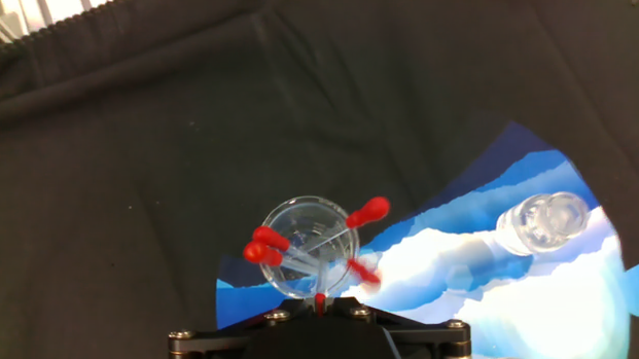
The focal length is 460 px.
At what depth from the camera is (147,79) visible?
0.440m

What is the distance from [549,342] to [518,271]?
6.4cm

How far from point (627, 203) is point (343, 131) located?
0.276 m

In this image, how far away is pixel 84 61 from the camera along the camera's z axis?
17.66 inches

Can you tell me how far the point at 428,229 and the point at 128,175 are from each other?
277 millimetres

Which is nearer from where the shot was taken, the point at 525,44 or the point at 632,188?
the point at 632,188

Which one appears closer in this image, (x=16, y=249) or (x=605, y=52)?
(x=16, y=249)

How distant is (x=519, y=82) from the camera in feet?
1.532

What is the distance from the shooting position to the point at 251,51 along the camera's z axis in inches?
18.03

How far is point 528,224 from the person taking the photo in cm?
37.5

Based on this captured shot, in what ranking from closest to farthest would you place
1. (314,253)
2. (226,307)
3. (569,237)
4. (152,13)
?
(314,253) → (569,237) → (226,307) → (152,13)

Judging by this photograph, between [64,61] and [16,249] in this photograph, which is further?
[64,61]

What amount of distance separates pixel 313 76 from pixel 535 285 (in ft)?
0.924

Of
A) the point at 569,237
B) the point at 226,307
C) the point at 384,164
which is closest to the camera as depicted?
the point at 569,237

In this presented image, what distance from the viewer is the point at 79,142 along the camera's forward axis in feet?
1.408

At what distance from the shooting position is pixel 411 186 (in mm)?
432

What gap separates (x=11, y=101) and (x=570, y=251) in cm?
51.9

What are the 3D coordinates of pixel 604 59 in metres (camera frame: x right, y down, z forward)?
(0.293, -0.124, 0.479)

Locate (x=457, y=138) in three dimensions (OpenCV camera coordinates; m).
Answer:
(0.133, -0.040, 0.448)

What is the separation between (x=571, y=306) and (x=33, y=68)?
53.6cm

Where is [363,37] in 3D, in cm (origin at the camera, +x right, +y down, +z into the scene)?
(4.5, -14.4, 47.3)

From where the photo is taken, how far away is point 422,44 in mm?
474

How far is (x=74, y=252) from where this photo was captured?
1.322 ft
